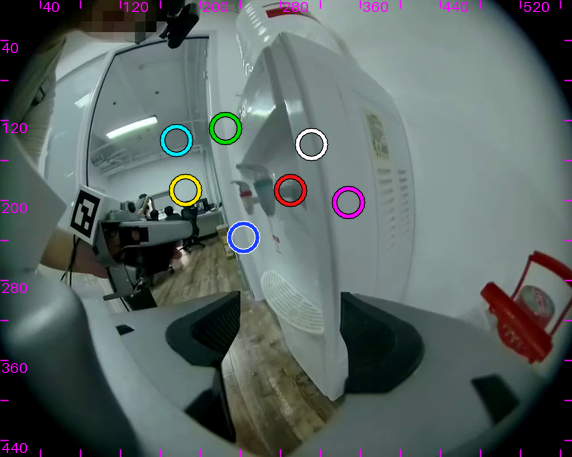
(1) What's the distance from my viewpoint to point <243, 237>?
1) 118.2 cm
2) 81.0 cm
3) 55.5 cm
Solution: 2
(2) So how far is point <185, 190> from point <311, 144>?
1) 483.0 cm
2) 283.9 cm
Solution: 1
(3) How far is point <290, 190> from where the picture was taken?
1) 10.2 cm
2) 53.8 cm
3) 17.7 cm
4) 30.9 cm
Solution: 3
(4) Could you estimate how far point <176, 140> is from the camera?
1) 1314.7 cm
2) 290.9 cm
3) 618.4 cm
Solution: 2
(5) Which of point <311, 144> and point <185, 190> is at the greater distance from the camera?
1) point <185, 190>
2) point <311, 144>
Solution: 1
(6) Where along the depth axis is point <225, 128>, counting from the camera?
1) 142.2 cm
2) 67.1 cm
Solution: 2
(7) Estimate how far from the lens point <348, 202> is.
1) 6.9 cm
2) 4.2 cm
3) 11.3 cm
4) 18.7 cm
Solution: 3
